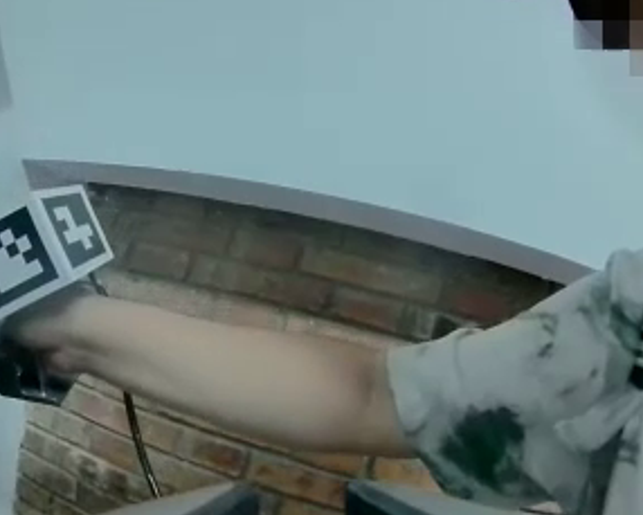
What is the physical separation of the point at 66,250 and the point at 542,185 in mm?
527

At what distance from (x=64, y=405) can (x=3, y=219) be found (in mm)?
531

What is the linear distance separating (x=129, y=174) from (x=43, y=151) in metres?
0.176

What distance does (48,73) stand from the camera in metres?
0.492

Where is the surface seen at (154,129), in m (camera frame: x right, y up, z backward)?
(-0.240, 0.193, -0.457)

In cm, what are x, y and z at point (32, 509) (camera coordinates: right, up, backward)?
(-58.8, -48.9, -43.1)

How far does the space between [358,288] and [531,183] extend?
0.979 feet

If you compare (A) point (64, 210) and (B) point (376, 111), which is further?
(B) point (376, 111)

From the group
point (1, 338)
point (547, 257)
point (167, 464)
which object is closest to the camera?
point (1, 338)

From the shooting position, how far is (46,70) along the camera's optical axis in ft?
1.606

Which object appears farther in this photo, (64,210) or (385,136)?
(385,136)

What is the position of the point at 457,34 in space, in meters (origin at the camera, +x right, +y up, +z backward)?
(0.217, 0.362, -0.493)

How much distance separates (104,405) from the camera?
1.639 ft

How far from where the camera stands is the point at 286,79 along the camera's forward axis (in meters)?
0.469

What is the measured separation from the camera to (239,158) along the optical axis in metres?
0.439

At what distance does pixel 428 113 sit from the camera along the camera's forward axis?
0.449m

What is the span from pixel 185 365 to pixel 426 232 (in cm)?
35.4

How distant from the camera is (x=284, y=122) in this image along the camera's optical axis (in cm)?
44.9

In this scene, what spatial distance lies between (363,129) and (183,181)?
0.872 ft

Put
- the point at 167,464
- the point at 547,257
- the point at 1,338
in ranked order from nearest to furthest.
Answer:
1. the point at 1,338
2. the point at 547,257
3. the point at 167,464

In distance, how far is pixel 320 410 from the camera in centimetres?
22.2

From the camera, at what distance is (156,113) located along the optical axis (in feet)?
1.523

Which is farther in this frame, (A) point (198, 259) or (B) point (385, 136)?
(A) point (198, 259)
